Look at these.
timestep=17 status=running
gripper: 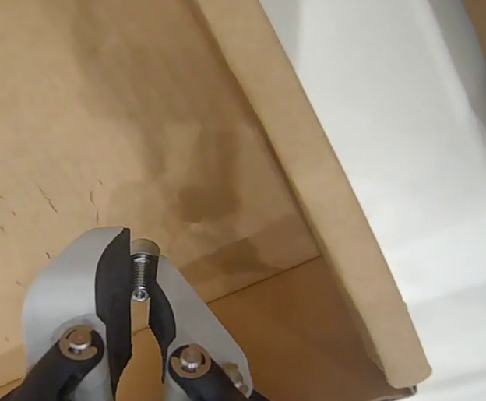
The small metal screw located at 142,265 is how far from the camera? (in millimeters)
123 mm
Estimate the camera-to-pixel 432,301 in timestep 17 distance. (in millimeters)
162 mm
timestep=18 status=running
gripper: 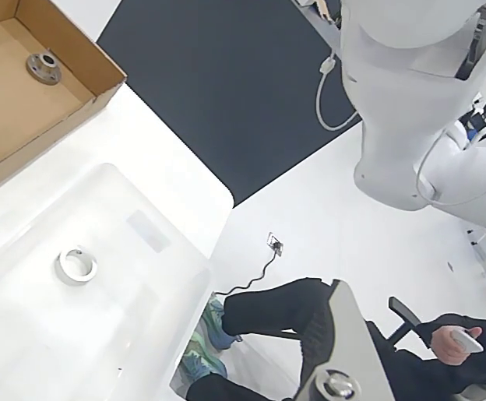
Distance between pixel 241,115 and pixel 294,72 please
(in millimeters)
189 mm
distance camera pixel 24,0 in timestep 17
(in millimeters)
119 mm
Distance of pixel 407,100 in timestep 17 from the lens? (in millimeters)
135 mm
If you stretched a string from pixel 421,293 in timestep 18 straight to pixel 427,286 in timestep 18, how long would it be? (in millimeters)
285 mm
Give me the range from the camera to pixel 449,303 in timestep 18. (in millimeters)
4716 mm
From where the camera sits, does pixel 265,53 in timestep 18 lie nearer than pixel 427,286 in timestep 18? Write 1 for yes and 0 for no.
1
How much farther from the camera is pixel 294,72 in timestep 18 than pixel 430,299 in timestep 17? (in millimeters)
1000 mm
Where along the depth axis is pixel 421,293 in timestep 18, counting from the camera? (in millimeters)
4175 mm
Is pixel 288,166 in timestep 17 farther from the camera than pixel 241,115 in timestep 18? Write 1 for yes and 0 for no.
0
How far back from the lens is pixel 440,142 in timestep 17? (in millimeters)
140 mm
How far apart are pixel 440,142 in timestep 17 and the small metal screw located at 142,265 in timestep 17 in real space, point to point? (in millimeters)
103 mm
